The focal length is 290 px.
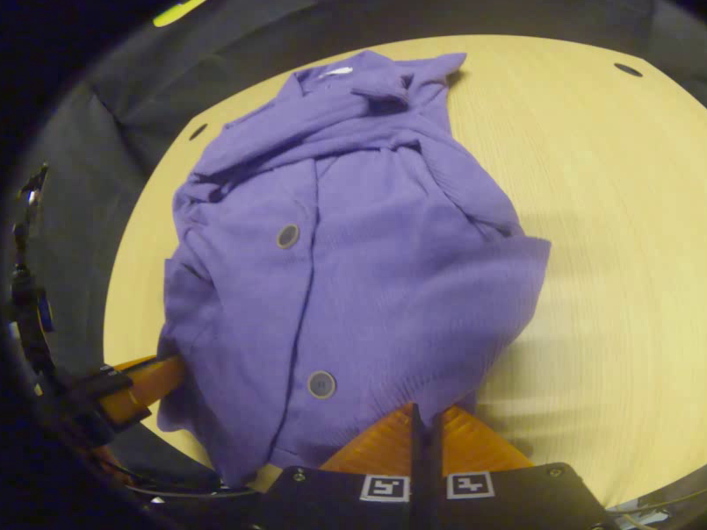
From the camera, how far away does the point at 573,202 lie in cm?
15.2

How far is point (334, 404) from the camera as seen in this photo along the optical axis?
0.154m

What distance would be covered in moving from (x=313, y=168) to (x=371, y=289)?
141 millimetres

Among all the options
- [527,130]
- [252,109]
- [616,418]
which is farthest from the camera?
[252,109]

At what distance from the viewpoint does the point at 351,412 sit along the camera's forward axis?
0.146 meters

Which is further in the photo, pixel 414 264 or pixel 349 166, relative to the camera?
pixel 349 166

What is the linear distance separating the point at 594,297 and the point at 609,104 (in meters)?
0.271

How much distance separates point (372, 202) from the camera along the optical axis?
8.13 inches

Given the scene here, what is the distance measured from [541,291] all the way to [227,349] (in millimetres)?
232

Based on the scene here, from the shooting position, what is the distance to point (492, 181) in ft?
0.555

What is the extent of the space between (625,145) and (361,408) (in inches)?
12.93

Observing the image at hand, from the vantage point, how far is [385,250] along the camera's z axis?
18.6 centimetres

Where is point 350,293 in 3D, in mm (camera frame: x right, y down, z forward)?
(-2, 21, 182)

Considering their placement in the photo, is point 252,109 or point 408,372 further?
point 252,109

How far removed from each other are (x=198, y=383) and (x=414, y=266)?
0.684 ft

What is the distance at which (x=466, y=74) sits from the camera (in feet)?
0.867

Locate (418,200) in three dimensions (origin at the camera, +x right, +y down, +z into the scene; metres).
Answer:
(0.044, -0.052, 0.190)

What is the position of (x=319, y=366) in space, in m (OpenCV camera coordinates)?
(-0.025, 0.073, 0.171)

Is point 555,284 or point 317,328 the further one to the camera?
point 317,328

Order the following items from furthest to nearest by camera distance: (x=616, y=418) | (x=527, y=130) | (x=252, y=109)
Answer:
(x=252, y=109) → (x=527, y=130) → (x=616, y=418)

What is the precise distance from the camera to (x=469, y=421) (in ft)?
0.340

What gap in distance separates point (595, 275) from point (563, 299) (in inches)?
1.19

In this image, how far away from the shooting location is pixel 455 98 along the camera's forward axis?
0.246m
